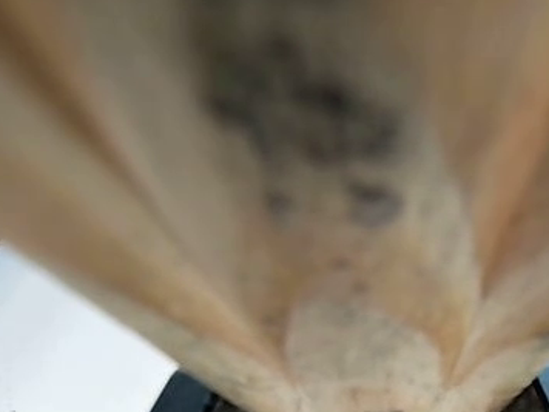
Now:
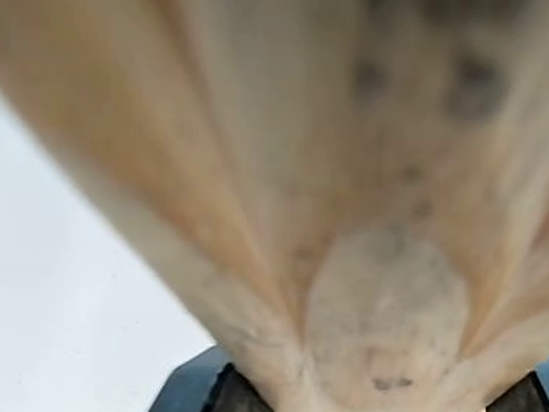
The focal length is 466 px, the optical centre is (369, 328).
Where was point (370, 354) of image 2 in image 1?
moved
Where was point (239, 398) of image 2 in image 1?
on the gripper
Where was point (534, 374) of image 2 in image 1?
on the gripper
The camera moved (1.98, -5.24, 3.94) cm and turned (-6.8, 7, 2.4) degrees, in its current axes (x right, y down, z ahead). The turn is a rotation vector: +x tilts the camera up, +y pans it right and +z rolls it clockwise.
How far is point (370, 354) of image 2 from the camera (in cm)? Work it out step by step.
Same point in image 1: it moved, so can't triangulate
Depth ≈ 6.0 cm
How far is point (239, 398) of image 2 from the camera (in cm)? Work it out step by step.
Same point in image 1: it moves with the camera, so can't triangulate
Depth ≈ 7.4 cm
